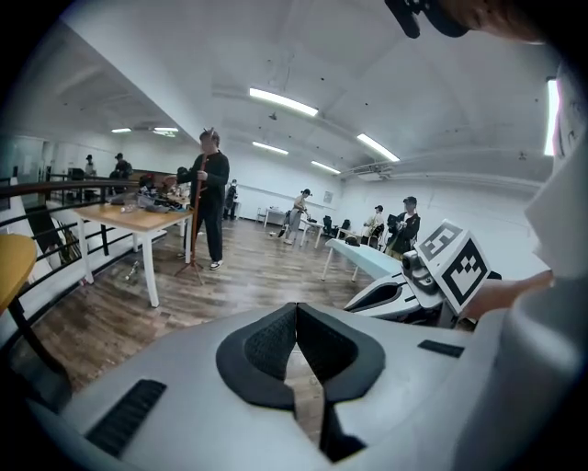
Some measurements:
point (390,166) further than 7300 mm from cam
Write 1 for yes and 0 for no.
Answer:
0
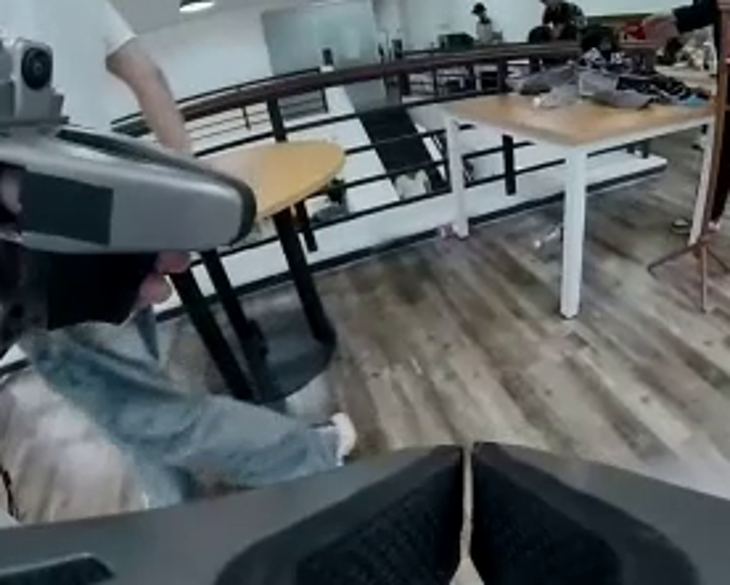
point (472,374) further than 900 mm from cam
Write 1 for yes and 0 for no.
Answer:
1
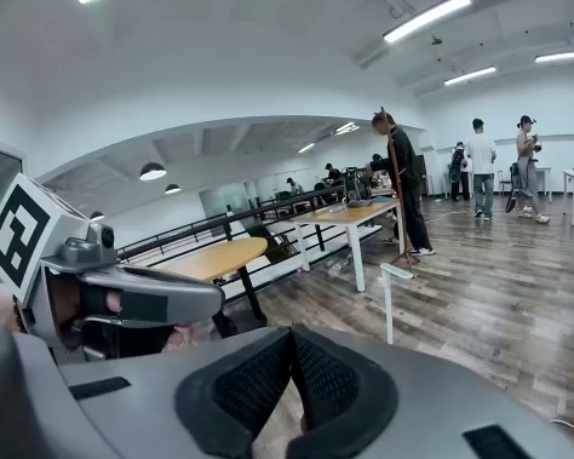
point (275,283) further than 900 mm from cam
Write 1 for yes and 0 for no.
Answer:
1
